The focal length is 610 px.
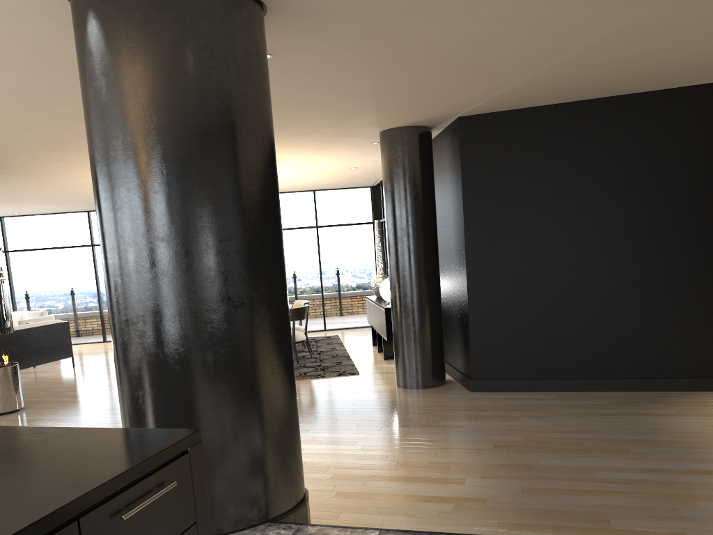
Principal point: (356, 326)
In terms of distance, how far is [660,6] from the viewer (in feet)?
11.2

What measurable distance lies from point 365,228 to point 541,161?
6.38 metres

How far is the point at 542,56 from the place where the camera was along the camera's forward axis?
4207 mm

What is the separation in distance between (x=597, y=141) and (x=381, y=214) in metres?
6.28

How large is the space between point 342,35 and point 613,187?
3.28 meters

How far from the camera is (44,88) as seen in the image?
408 centimetres

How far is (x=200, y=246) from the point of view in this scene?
2.77m

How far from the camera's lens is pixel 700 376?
18.6ft

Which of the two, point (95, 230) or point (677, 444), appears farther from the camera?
point (95, 230)

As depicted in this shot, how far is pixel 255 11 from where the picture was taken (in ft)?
9.57

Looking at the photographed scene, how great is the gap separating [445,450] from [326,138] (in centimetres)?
371

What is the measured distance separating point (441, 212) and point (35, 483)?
6.12m

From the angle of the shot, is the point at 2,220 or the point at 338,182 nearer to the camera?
the point at 338,182

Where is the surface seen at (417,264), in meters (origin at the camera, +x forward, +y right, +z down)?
(6.42, 0.64, -0.65)

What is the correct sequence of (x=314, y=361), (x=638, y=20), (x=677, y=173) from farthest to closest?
(x=314, y=361) > (x=677, y=173) > (x=638, y=20)

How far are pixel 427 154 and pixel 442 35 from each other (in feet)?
9.00

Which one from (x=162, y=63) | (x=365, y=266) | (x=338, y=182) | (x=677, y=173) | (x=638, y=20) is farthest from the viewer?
(x=365, y=266)

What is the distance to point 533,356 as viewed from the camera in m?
6.07

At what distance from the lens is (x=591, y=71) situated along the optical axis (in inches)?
184

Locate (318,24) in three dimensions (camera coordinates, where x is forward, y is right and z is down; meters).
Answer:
(3.31, -0.20, -1.63)

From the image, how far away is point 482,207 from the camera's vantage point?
237 inches

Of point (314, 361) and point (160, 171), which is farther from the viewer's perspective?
point (314, 361)

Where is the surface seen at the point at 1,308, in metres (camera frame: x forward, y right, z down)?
(6.75, -3.89, -0.20)
